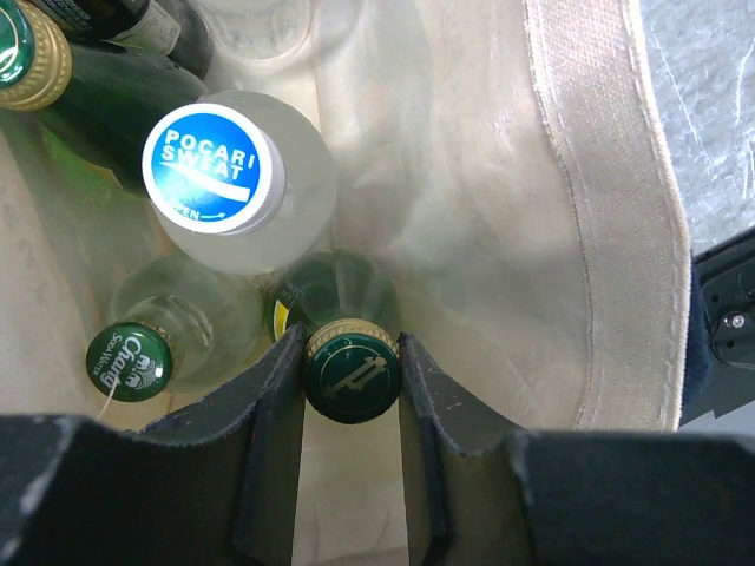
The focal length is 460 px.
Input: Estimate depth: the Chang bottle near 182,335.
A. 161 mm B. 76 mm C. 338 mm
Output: A. 161 mm
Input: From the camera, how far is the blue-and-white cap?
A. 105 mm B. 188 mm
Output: A. 105 mm
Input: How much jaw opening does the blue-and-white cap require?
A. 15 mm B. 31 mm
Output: B. 31 mm
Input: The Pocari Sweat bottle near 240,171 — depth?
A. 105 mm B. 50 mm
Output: A. 105 mm
